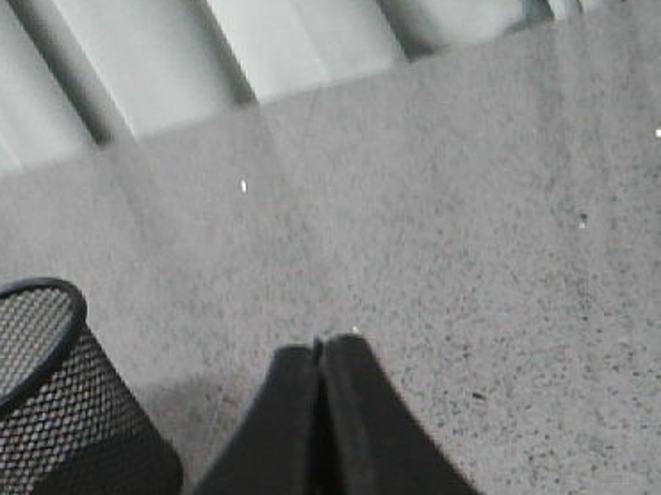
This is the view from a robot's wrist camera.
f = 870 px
Along the camera's viewing axis, the spot at pixel <72, 130> is 76.4 cm out.
Along the camera's viewing axis, the spot at pixel <583, 406> is 33.4 cm out.
Along the camera's viewing axis, the spot at pixel <595, 300> is 37.6 cm out.
Along the camera's viewing axis, the spot at pixel <204, 89> is 72.8 cm out.
